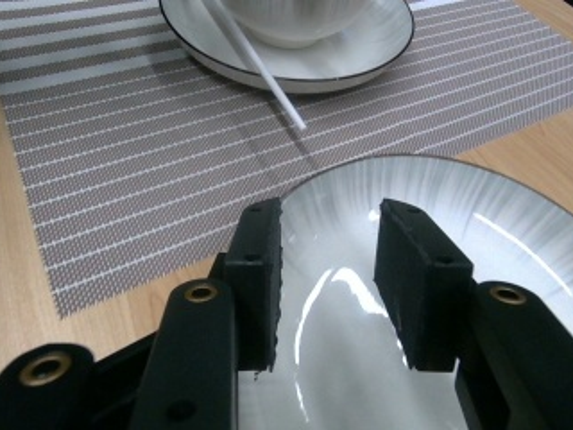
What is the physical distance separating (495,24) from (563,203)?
8.11 inches

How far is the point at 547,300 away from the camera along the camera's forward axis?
0.584 ft

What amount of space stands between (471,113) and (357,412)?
0.729 feet

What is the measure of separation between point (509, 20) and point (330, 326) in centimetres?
36.0

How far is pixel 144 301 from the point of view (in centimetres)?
17.5

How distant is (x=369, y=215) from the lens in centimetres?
18.7

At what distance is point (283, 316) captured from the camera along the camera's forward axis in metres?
0.161

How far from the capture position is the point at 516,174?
0.249 metres

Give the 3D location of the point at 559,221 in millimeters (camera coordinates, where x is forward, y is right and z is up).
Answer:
(177, 126, -3)

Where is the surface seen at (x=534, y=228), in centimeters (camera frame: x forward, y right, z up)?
(18.2, 11.8, -0.6)

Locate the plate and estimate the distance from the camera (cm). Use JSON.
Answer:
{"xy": [487, 260], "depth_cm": 18.8}

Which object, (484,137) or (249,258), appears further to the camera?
(484,137)

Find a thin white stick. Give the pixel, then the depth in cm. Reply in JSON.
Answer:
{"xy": [265, 76], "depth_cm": 21.6}

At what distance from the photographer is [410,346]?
0.258 feet

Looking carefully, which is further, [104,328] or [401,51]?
[401,51]

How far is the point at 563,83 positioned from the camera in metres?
0.314

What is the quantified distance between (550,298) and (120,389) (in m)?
0.188

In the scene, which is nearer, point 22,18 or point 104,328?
point 104,328

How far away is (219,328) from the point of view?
0.063m
